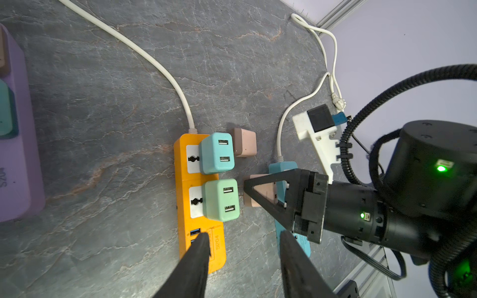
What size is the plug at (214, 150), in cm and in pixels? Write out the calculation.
True span: about 4.1 cm
Edge pixels: (213, 133), (217, 172)
Apparent span = sqrt((217 - 213)^2 + (172 - 133)^2) = 39 px
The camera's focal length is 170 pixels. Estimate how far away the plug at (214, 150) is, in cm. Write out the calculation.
Depth = focal length * true span / apparent span = 170 * 4.1 / 39 = 17.9 cm
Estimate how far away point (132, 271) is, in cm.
18.1
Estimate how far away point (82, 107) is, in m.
0.19
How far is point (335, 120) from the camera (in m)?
0.21
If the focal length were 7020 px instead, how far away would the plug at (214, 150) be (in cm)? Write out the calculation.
Depth = focal length * true span / apparent span = 7020 * 4.1 / 39 = 738.0 cm
